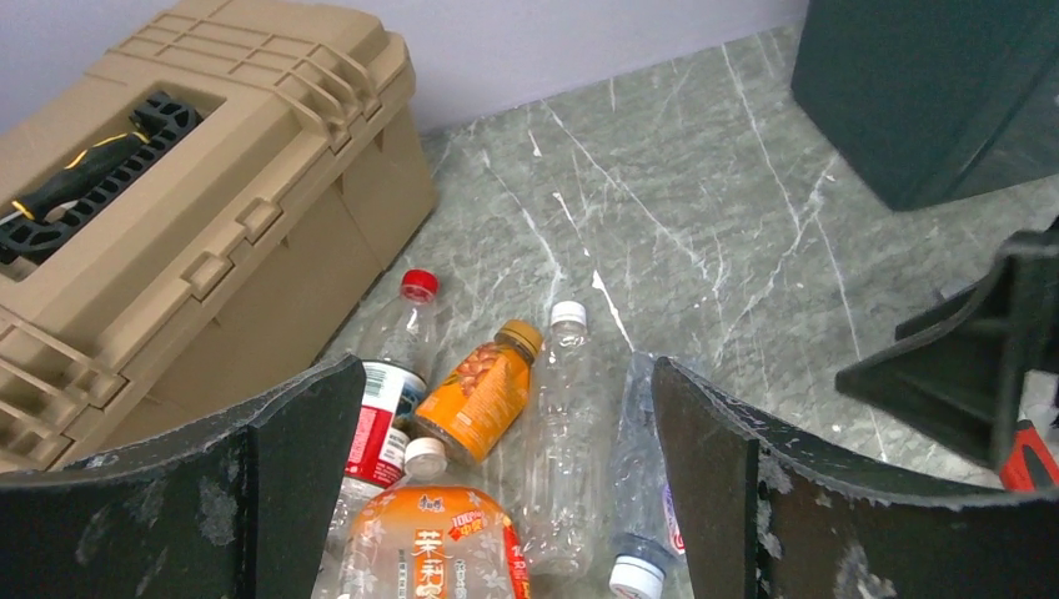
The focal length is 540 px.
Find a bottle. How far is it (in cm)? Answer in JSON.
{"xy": [563, 418], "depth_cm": 40.4}
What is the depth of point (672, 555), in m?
0.34
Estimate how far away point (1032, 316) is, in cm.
19.8
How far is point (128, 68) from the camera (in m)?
0.41
